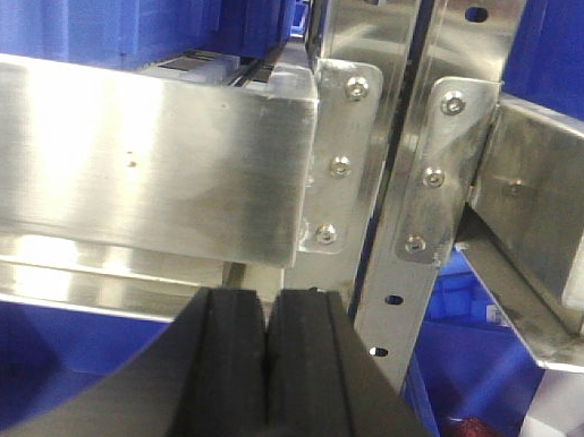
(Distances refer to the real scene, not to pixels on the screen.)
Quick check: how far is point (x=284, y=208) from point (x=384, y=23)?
15.1 cm
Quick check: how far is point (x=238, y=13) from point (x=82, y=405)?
62.2 cm
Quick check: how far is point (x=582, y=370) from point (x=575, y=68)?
29.8 cm
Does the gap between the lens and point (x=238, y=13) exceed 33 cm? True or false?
true
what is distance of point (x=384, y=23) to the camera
31.0 cm
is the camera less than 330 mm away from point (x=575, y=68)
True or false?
false
